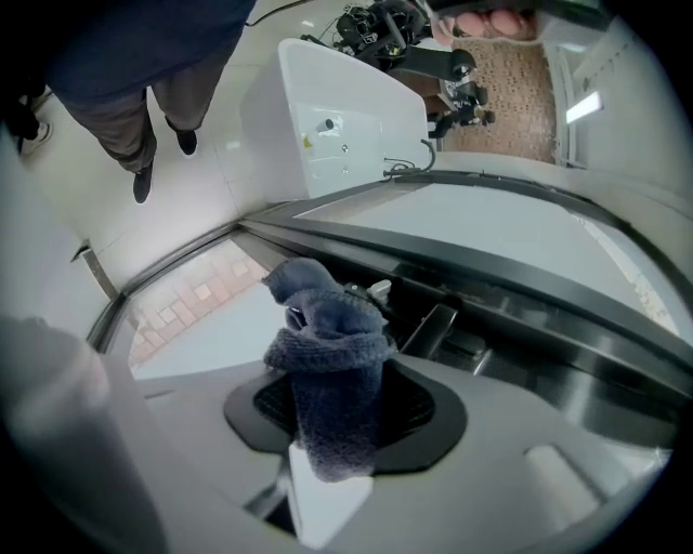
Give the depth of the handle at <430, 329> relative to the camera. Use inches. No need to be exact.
5 in
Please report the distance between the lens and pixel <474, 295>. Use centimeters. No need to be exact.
17 cm
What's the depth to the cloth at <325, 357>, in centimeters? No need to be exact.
8 cm
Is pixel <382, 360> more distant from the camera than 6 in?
no
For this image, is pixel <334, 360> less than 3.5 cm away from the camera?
no
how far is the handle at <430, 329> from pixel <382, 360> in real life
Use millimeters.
80 mm
